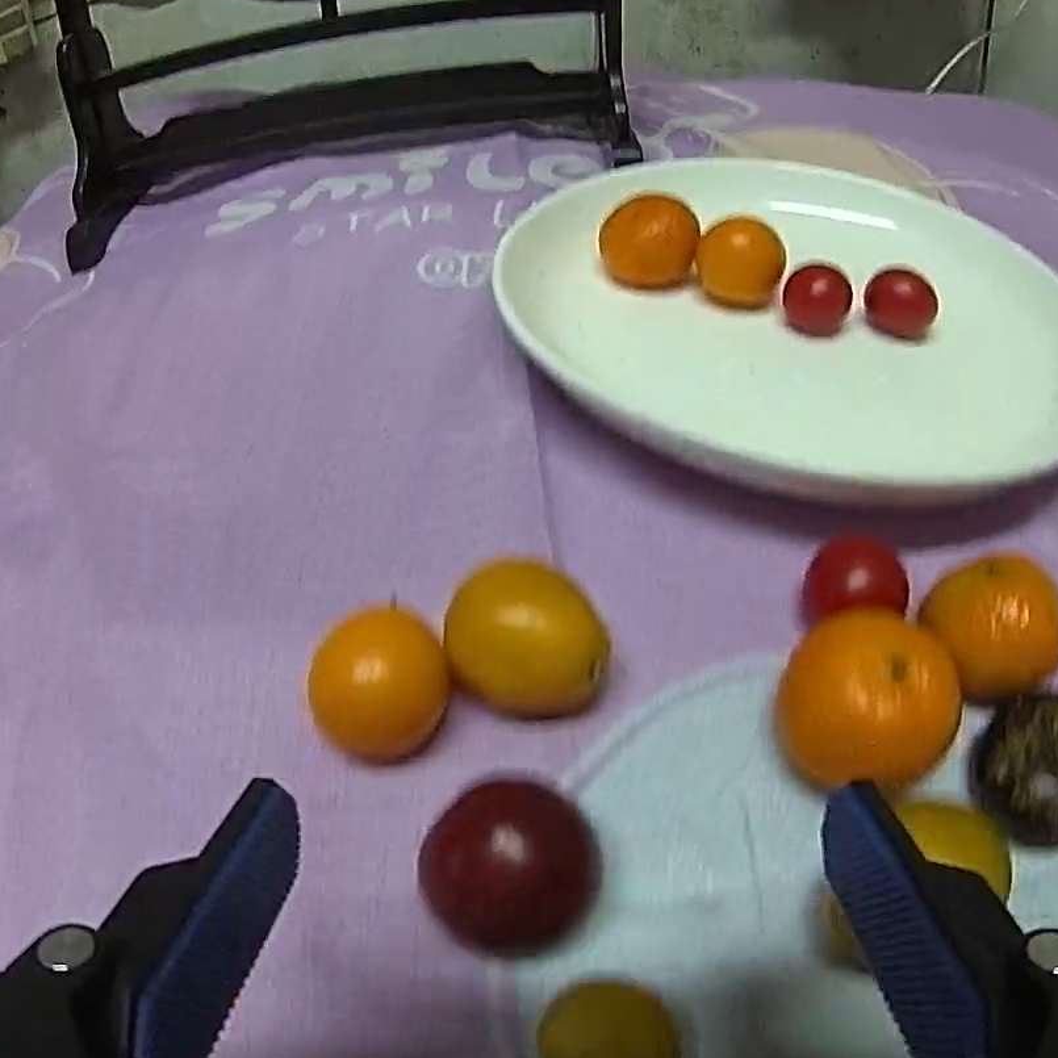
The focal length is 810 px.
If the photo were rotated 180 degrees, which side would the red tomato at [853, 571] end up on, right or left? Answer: left
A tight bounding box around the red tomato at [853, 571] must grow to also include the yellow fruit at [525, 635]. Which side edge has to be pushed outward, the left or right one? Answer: left
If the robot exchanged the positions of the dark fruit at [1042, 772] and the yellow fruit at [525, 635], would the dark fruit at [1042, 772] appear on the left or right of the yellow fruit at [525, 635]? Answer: left
